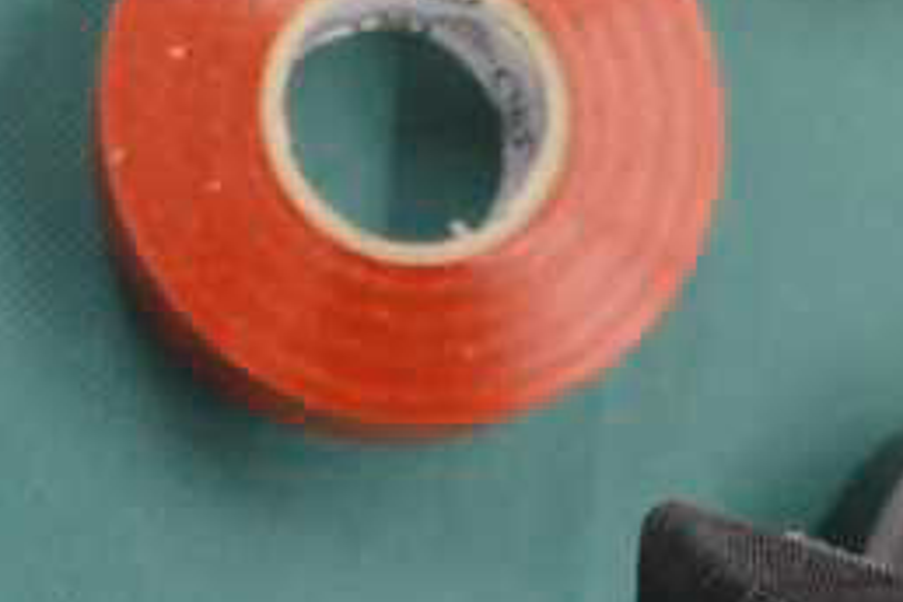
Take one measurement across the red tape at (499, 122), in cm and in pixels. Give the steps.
Actual size ≈ 7.4 cm
Opposite edges: (99, 122), (722, 122)
Apparent size = 722 - 99 = 623 px
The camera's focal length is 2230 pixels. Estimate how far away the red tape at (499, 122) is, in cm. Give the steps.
Distance = focal length × actual size / apparent size = 2230 × 7.4 / 623 = 26.5 cm
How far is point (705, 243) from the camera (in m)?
0.28
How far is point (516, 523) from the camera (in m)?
0.27
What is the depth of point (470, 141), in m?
0.28
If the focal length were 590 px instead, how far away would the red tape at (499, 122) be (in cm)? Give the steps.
Distance = focal length × actual size / apparent size = 590 × 7.4 / 623 = 7.0 cm
